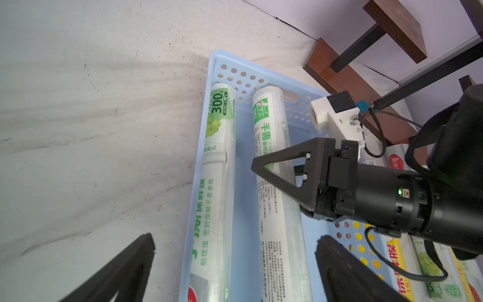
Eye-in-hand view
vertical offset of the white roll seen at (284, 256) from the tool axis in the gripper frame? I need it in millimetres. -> The up/down move of the end effector in its own frame that lines it up with the white roll seen at (284, 256) is 75 mm down.
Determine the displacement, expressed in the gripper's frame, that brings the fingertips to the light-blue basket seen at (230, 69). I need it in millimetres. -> You'd move 10 mm to the left, 73 mm up and 196 mm forward.
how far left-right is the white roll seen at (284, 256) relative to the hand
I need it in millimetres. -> Best guess: 45 mm to the right.
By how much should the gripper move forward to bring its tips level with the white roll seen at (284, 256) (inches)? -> 1.6 in ahead.
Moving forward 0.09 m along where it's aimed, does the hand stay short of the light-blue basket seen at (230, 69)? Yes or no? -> yes
